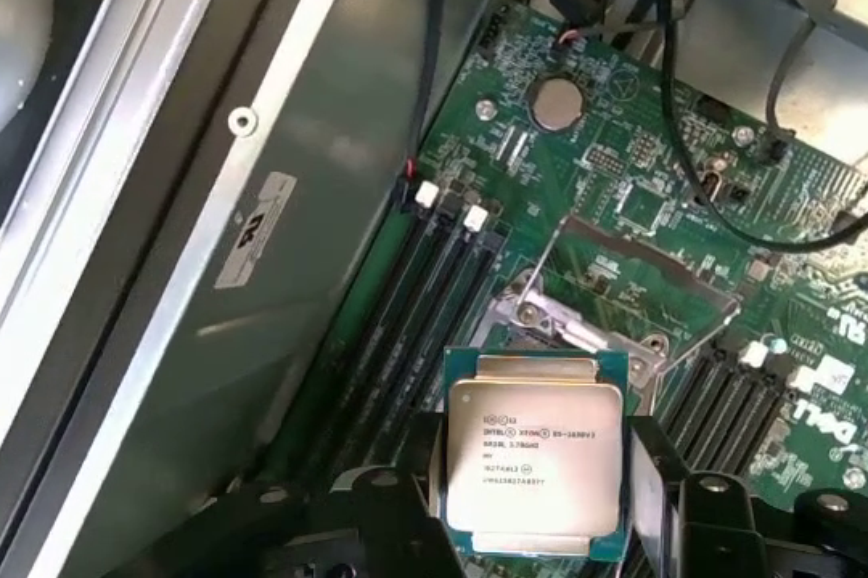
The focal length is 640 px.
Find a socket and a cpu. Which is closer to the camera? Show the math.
Socket: pixel (616, 286), depth ≈ 25.1 cm
Cpu: pixel (534, 448), depth ≈ 13.7 cm
Depths: 13.7 < 25.1
Closer: cpu
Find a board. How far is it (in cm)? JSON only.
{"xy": [663, 177], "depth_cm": 24.9}
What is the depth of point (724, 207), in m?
0.247
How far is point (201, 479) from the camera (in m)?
0.212
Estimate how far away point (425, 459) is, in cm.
12.1
